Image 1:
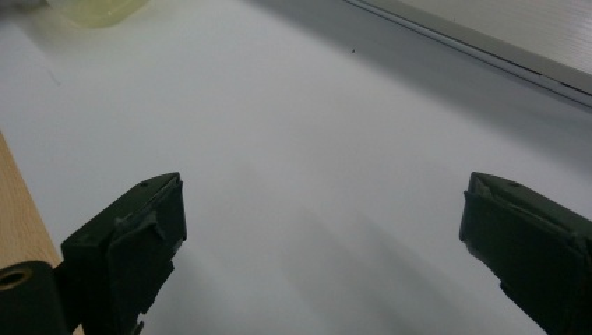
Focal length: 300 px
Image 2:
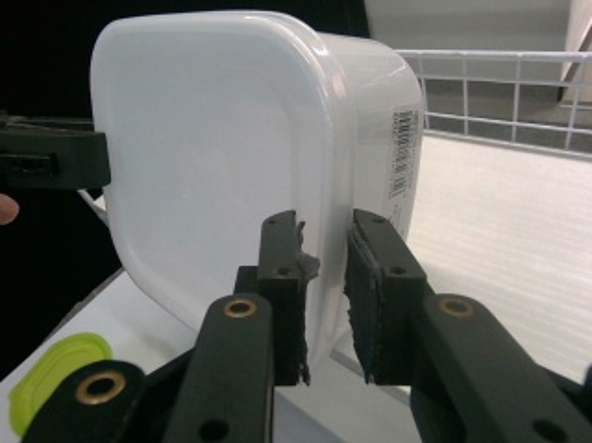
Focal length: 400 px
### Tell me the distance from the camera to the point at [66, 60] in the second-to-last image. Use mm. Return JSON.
{"estimate_mm": 226}

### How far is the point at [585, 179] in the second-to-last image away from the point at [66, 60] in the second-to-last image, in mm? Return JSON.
{"estimate_mm": 327}

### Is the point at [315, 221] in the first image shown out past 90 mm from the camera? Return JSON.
{"estimate": true}

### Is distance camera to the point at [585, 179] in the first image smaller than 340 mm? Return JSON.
{"estimate": true}

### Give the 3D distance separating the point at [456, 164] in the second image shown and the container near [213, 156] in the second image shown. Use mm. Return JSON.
{"estimate_mm": 141}

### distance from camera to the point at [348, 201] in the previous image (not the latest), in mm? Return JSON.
{"estimate_mm": 144}

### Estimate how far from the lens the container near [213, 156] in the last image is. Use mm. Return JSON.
{"estimate_mm": 148}

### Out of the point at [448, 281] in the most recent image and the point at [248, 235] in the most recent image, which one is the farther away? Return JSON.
{"estimate": "point at [448, 281] in the most recent image"}

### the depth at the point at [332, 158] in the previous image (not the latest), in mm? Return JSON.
{"estimate_mm": 157}

